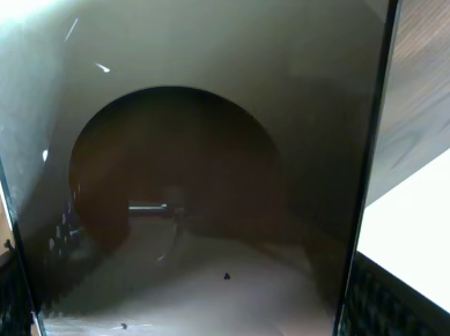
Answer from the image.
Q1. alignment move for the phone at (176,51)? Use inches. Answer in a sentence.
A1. For the TCP to aim directly at the phone, the required in-plane correction is 0.1 in to the left and 2.2 in up.

